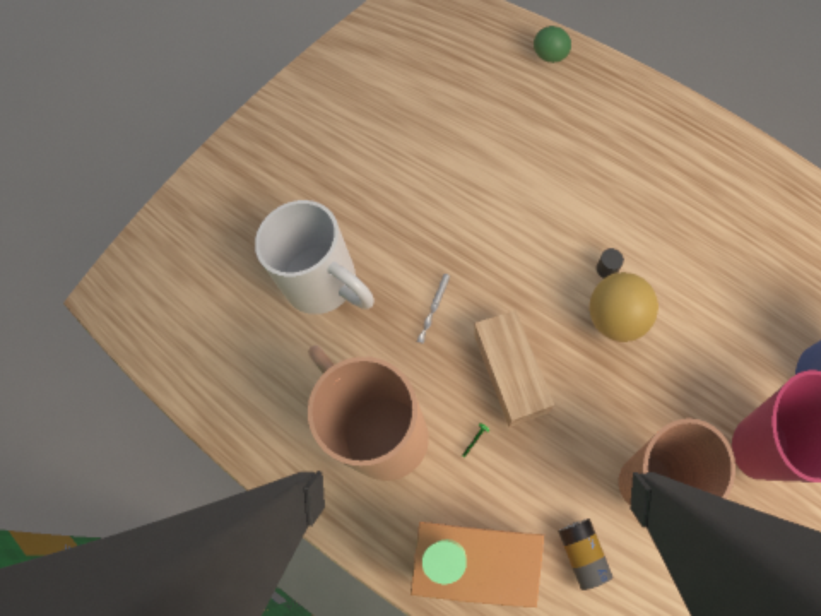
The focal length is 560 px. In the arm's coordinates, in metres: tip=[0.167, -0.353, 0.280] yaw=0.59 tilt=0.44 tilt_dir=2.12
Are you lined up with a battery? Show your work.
Battery: at (585, 555)
Going straight down, the gripper lands at: (469, 514)
Gap right in the picture ≈ 0.086 m
Gap up in the picture ≈ -0.032 m
Picture right, in the arm's axes = (cos(yaw), sin(yaw)) = (cos(0.59), sin(0.59)) = (0.831, 0.556)
Picture up, in the arm's axes = (-sin(yaw), cos(yaw)) = (-0.556, 0.831)
Move = gap right * picture right + gap up * picture up = 0.086 * (0.831, 0.556) + (-0.032) * (-0.556, 0.831) = (0.089, 0.021) m
Goal = tip + move = (0.167, -0.353) + (0.089, 0.021) = (0.256, -0.332) m
Length of the move = sqrt(0.089^2 + 0.021^2) = 0.091 m
Lined up (within 0.02 m)? 0.091 >= 0.02, so no
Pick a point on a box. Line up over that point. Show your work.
Box: at (490, 565)
Going straight down, the gripper lands at: (469, 514)
Gap right in the picture ≈ 0.014 m
Gap up in the picture ≈ -0.035 m
Picture right, in the arm's axes = (cos(yaw), sin(yaw)) = (cos(0.59), sin(0.59)) = (0.831, 0.556)
Picture up, in the arm's axes = (-sin(yaw), cos(yaw)) = (-0.556, 0.831)
Move = gap right * picture right + gap up * picture up = 0.014 * (0.831, 0.556) + (-0.035) * (-0.556, 0.831) = (0.031, -0.021) m
Goal = tip + move = (0.167, -0.353) + (0.031, -0.021) = (0.198, -0.374) m
Length of the move = sqrt(0.031^2 + (-0.021)^2) = 0.037 m
Lined up already (within 0.02 m)? 0.037 >= 0.02, so no
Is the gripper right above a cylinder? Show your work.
Cylinder: at (445, 562)
Going straight down, the gripper lands at: (469, 514)
Gap right in the picture ≈ -0.013 m
Gap up in the picture ≈ -0.030 m
Picture right, in the arm's axes = (cos(yaw), sin(yaw)) = (cos(0.59), sin(0.59)) = (0.831, 0.556)
Picture up, in the arm's axes = (-sin(yaw), cos(yaw)) = (-0.556, 0.831)
Move = gap right * picture right + gap up * picture up = -0.013 * (0.831, 0.556) + (-0.030) * (-0.556, 0.831) = (0.006, -0.032) m
Goal = tip + move = (0.167, -0.353) + (0.006, -0.032) = (0.173, -0.385) m
Length of the move = sqrt(0.006^2 + (-0.032)^2) = 0.033 m
Lined up (within 0.02 m)? 0.033 >= 0.02, so no
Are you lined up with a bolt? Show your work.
Bolt: at (476, 438)
Going straight down, the gripper lands at: (469, 514)
Gap right in the picture ≈ 0.005 m
Gap up in the picture ≈ 0.058 m
Picture right, in the arm's axes = (cos(yaw), sin(yaw)) = (cos(0.59), sin(0.59)) = (0.831, 0.556)
Picture up, in the arm's axes = (-sin(yaw), cos(yaw)) = (-0.556, 0.831)
Move = gap right * picture right + gap up * picture up = 0.005 * (0.831, 0.556) + 0.058 * (-0.556, 0.831) = (-0.028, 0.051) m
Goal = tip + move = (0.167, -0.353) + (-0.028, 0.051) = (0.139, -0.302) m
Length of the move = sqrt((-0.028)^2 + 0.051^2) = 0.058 m
Lined up (within 0.02 m)? 0.058 >= 0.02, so no
